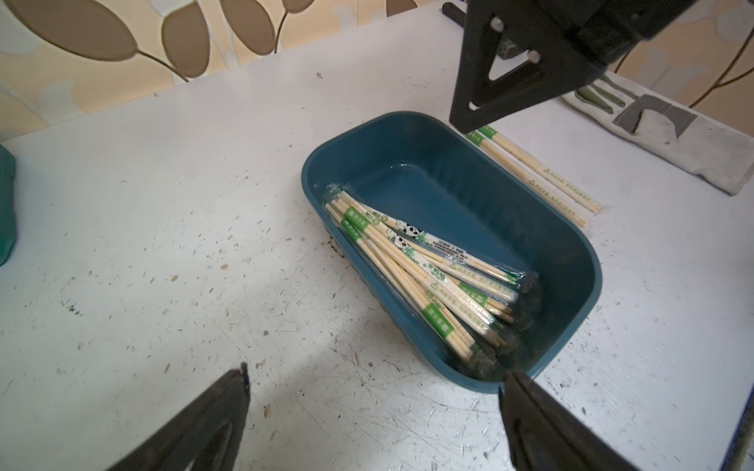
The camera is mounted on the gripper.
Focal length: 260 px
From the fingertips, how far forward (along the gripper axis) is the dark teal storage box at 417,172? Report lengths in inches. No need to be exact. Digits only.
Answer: 11
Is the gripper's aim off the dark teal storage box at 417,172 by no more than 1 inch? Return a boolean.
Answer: false
